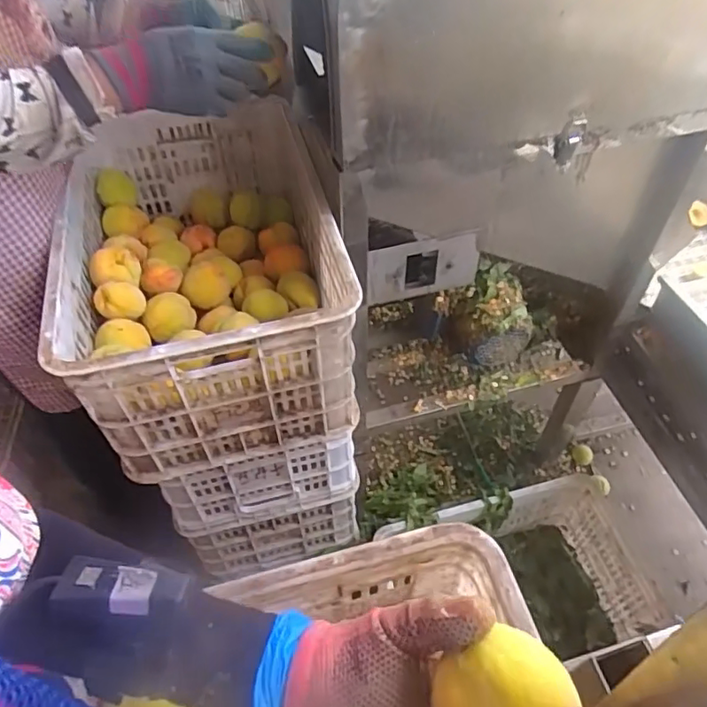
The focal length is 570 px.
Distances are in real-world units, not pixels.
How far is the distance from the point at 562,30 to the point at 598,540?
1.11m

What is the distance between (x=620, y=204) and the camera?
95.4cm

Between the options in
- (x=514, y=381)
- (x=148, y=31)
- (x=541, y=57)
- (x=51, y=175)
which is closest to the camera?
(x=148, y=31)

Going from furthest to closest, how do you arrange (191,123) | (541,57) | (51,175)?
(191,123)
(541,57)
(51,175)

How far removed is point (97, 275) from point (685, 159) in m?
0.89

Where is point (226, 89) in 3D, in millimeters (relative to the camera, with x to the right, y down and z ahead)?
(-143, -298, 642)

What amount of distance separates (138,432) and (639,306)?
99.9cm

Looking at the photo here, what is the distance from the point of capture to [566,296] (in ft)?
4.37

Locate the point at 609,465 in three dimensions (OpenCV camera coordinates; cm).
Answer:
(73.2, 32.1, 162.7)

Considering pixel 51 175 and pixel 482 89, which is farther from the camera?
pixel 482 89

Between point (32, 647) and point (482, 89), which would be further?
point (482, 89)

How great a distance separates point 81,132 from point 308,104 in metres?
0.41

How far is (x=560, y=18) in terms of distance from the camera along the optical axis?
0.77 meters

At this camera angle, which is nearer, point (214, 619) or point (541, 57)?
point (214, 619)

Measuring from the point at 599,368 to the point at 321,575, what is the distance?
100.8 cm

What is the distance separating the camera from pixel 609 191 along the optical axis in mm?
930

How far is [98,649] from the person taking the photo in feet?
1.03

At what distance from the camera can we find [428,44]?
714 mm

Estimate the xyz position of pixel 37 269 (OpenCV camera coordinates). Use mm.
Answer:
(-416, -110, 749)

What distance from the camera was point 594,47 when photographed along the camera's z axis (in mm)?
818

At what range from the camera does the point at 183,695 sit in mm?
317

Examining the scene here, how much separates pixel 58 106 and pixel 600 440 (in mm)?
1549

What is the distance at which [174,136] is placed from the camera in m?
1.00
